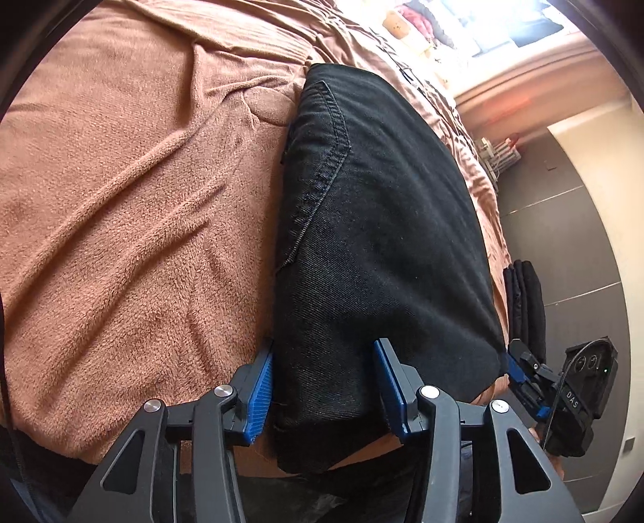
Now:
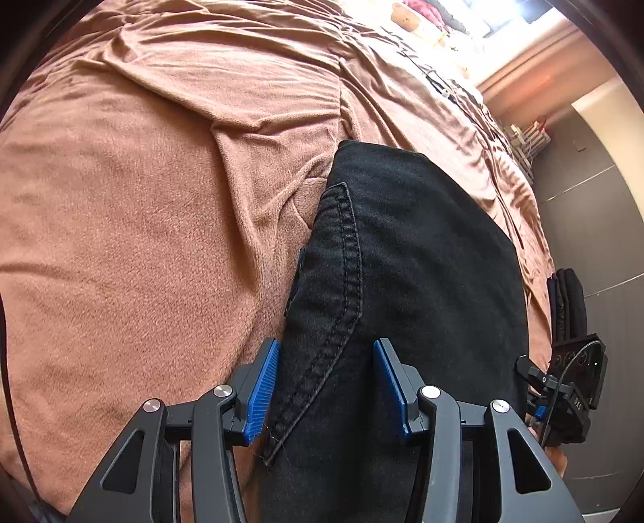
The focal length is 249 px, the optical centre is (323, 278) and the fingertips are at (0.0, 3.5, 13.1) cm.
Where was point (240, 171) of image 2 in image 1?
[205, 65]
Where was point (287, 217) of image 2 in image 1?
[234, 98]
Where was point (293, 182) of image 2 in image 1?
[246, 82]
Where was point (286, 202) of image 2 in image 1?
[236, 90]
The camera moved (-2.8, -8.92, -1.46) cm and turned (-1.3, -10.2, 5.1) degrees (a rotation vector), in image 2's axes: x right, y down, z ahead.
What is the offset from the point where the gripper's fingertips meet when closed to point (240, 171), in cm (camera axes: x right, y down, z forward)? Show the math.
Same point in image 1: (205, 65)
Lens distortion: too large to triangulate
Estimated depth ≈ 14.7 cm
Right of the camera ≈ -5.5 cm
Down from the camera ≈ -7.1 cm
From the fingertips = (right, down, depth) - fingertips = (-5.5, -7.1, 14.7) - (0.0, 3.5, 13.1) = (-5.5, -10.6, 1.6) cm
Between the fingers? no
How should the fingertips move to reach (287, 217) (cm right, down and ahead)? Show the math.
Same point in image 1: (234, 98)
Lens distortion: too large to triangulate
Estimated depth ≈ 16.1 cm
Right of the camera ≈ -2.3 cm
Down from the camera ≈ -4.1 cm
From the fingertips = (right, down, depth) - fingertips = (-2.3, -4.1, 16.1) - (0.0, 3.5, 13.1) = (-2.3, -7.6, 3.0) cm
Between the fingers? no
